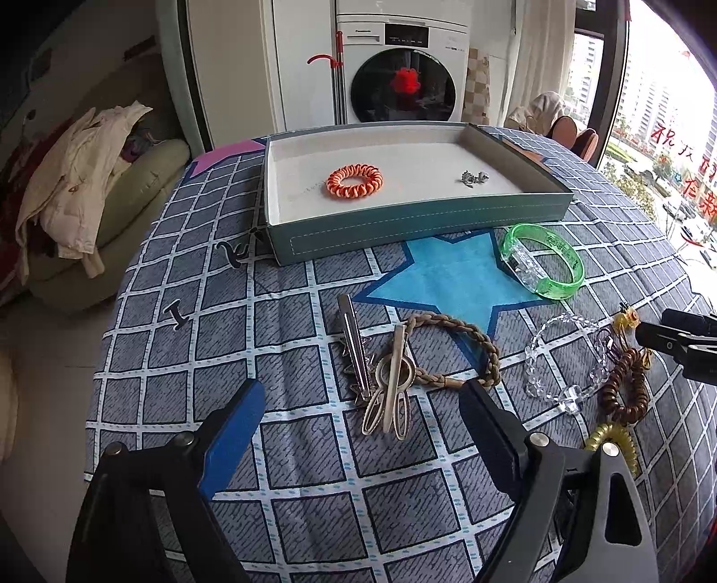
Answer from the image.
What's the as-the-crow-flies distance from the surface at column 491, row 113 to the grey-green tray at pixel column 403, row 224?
Approx. 153.7 cm
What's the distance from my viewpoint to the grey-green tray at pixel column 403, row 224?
Approx. 18.8 cm
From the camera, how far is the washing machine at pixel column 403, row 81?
Approx. 91.9 cm
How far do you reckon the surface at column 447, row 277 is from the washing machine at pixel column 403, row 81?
Approx. 123.6 cm
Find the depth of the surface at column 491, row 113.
Approx. 112.6 cm
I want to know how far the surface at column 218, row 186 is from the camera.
Approx. 28.7 cm
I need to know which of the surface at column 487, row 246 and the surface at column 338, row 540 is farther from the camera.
The surface at column 487, row 246
